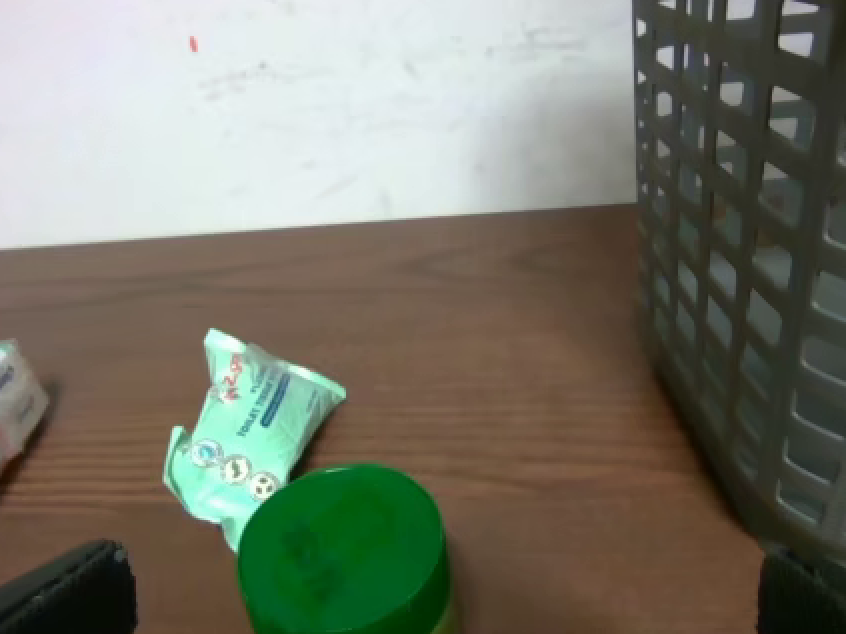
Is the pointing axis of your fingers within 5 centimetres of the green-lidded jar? No
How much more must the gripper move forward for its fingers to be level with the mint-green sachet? About 22.1 centimetres
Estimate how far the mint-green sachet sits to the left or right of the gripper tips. Left by 8.9 centimetres
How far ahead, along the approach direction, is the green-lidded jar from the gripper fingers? About 8.4 centimetres
